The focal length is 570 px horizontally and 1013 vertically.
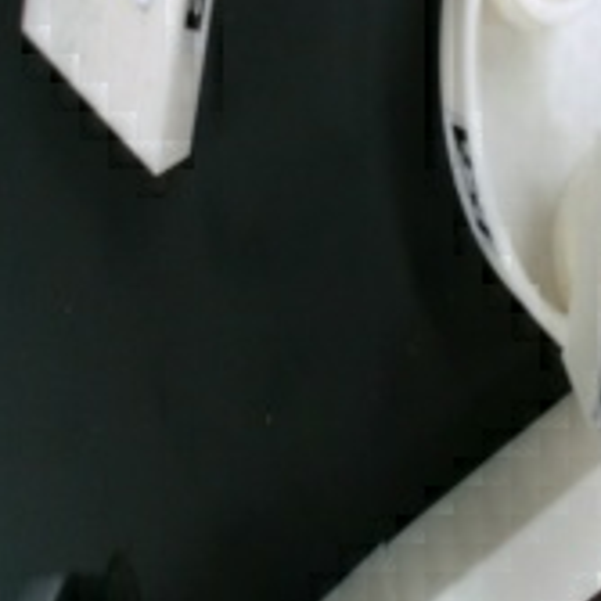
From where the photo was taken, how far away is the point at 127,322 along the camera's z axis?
18.3 centimetres

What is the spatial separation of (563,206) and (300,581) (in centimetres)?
10.7

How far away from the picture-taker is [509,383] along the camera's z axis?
181 mm

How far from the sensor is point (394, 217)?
0.580ft

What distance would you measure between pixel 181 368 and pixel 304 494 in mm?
46

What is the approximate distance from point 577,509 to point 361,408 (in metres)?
0.066

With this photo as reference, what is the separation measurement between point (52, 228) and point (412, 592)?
0.410 feet

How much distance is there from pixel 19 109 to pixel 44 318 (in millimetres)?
36

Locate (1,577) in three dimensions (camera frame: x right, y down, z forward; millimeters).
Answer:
(-97, 51, 194)

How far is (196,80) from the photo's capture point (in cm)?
16.8

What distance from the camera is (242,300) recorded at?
181 mm

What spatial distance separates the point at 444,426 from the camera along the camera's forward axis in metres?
0.184

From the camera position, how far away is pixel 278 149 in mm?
175

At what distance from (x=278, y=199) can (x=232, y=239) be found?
0.64 inches

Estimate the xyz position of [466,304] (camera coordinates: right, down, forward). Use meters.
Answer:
(0.053, 0.001, 0.179)

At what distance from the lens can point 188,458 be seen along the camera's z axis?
0.616 ft

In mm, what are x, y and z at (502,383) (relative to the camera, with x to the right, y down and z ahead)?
(66, 15, 181)

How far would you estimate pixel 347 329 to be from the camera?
181 millimetres
